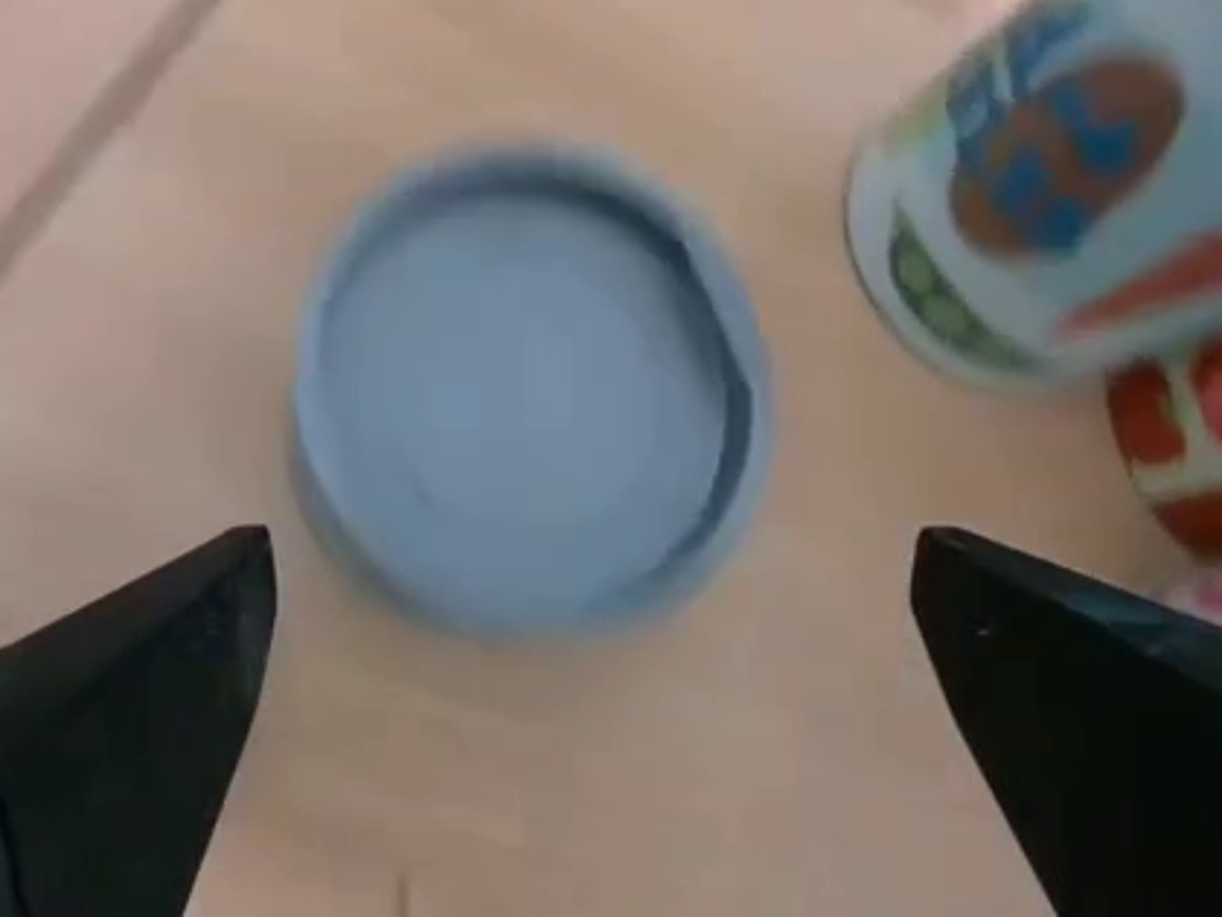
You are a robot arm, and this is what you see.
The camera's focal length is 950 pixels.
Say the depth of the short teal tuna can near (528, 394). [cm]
13.5 cm.
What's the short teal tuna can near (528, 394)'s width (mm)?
Just about 68 mm.
